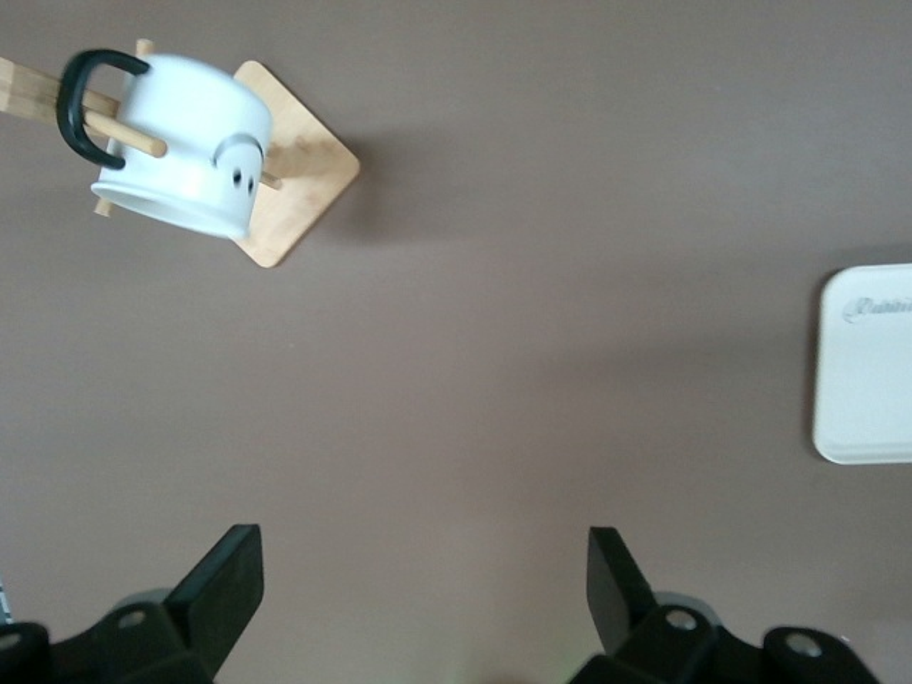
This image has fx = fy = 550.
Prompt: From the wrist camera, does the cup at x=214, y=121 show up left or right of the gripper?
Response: left

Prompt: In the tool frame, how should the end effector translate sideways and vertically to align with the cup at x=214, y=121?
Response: left 136 mm and up 182 mm

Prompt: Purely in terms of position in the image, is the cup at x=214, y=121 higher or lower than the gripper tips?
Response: higher

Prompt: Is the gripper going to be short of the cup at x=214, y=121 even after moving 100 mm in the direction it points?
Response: yes

